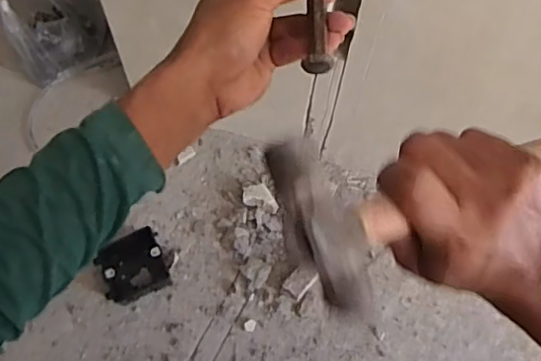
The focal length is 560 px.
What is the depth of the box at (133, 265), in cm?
74.5
